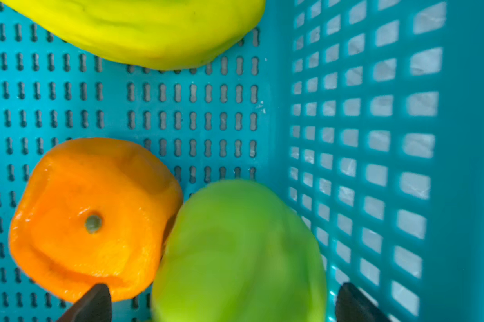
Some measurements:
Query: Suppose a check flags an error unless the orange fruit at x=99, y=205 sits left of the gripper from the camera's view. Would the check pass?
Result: yes
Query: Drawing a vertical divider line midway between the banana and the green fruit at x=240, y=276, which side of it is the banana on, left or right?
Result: left
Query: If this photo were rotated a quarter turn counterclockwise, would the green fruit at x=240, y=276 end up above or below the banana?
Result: above
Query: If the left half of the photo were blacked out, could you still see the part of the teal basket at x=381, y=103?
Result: yes
